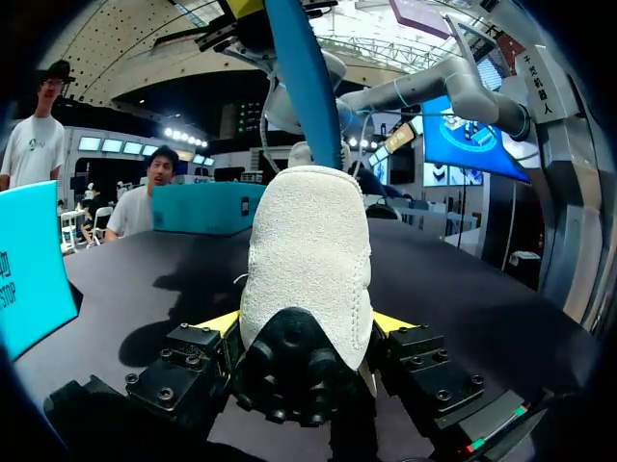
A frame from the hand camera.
Prompt: what is the distance from camera to pixel column 390, row 144 minus the distance to pixel column 159, row 325
Roughly is fine. Answer in a sentence.
Response: I'd say 4804 mm.

Prompt: pixel column 195, row 132 further than 3100 mm from cam
Response: yes

Prompt: Let me know the depth of pixel column 171, row 115. Roughly is fine. Tell me briefly.
Response: Around 4554 mm.

Prompt: Determine whether pixel column 393, row 288 is positioned at a distance of less than 150 mm from the camera.
Response: no

Prompt: I'm trying to figure out if pixel column 250, row 318 or pixel column 281, row 111 is closer to the camera. Which? Answer in a sentence.
Response: Pretty sure it's pixel column 250, row 318.

Prompt: What's the as-the-crow-flies distance from pixel column 171, row 115 to pixel column 195, row 132? Roughly is fine. Answer in a sentence.
Response: I get 1100 mm.

